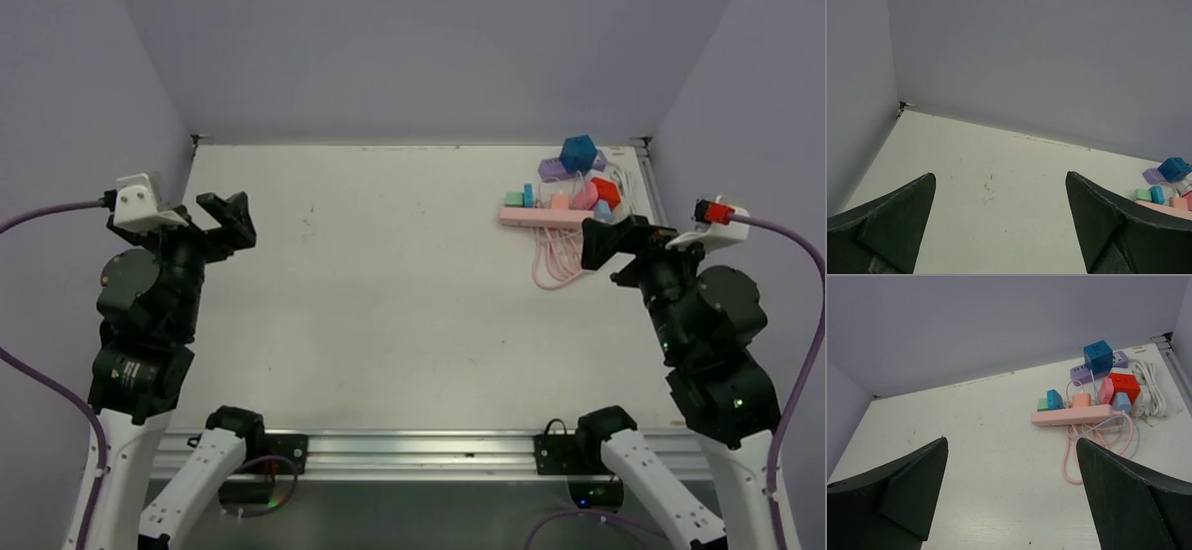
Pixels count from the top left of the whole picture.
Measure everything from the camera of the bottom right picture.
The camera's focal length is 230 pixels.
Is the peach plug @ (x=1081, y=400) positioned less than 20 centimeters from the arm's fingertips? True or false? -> False
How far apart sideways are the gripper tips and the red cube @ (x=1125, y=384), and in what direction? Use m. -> right by 0.25
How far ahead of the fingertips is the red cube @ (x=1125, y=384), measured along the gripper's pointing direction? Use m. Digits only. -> 0.30
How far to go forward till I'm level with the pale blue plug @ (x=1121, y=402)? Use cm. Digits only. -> 25
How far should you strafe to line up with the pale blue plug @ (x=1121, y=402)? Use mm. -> right by 235
